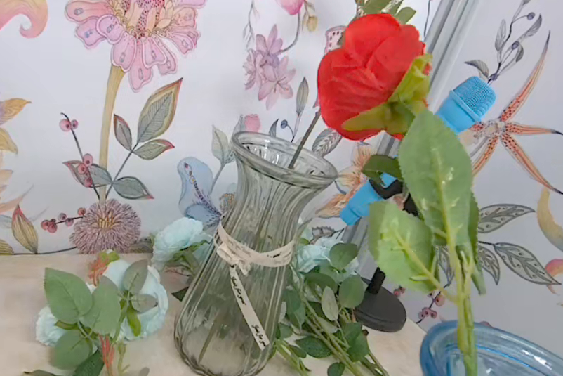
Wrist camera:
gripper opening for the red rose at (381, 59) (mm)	65
